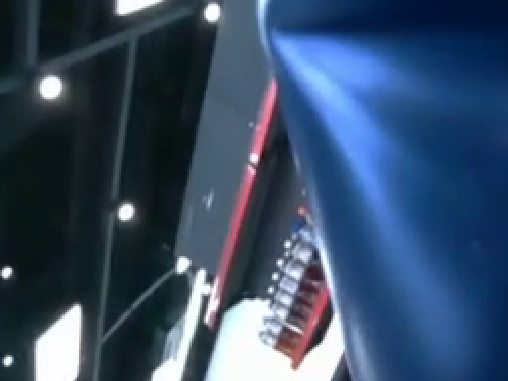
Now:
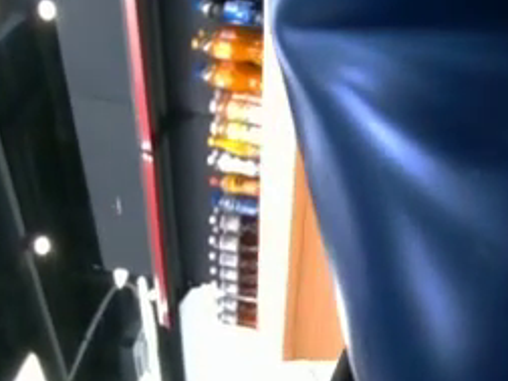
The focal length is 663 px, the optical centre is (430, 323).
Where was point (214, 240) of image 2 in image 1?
[282, 263]
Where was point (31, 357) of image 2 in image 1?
[76, 308]
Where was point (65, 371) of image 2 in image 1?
[101, 332]
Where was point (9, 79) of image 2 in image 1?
[157, 61]
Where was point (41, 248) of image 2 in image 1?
[124, 214]
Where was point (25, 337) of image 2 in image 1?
[78, 289]
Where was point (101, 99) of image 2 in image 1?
[231, 106]
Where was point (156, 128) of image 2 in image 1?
[269, 146]
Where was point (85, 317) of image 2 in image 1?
[138, 289]
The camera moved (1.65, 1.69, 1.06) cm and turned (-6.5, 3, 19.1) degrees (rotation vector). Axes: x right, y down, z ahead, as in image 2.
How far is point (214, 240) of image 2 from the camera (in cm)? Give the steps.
In image 1: (282, 263)
Lens distortion: small
Without the rotation = (282, 263) rotated by (6.5, -3, -19.1) degrees = (219, 246)
Disparity in y = 246 − 240 = 6 px, too small to triangulate
Depth by eye ≈ 226.9 cm
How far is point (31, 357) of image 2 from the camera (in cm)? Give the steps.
In image 1: (76, 308)
Lens distortion: small
Without the rotation = (76, 308) rotated by (6.5, -3, -19.1) degrees = (34, 359)
Disparity in x = 34 − 31 = 3 px, too small to triangulate
Depth by eye ≈ 405.8 cm
